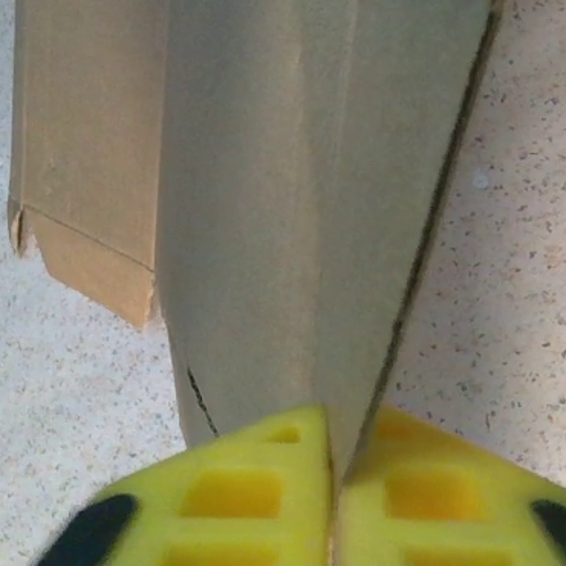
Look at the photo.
Is the pointing axis of your fingers within 2 centimeters of the cardboard at <256, 29>?
Answer:
no
Please estimate how far the cardboard at <256, 29> lies ahead of the gripper tips along its pointing axis. I need it in centimeters.
Answer:
8.7 centimeters
